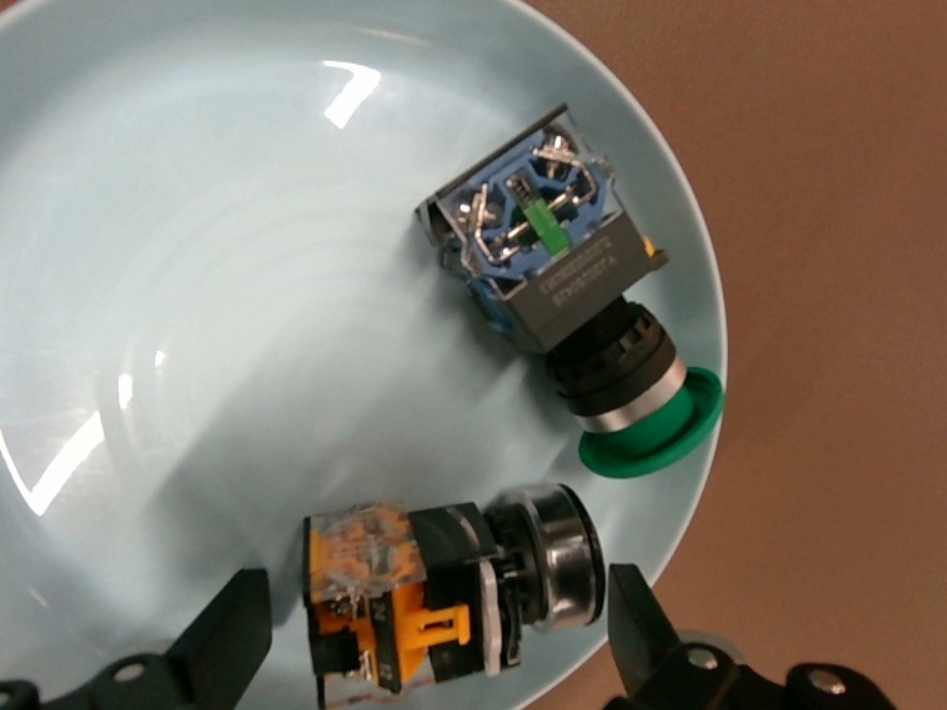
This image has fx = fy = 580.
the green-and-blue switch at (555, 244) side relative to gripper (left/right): right
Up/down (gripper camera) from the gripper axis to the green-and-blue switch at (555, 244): up
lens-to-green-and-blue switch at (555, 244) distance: 117 mm
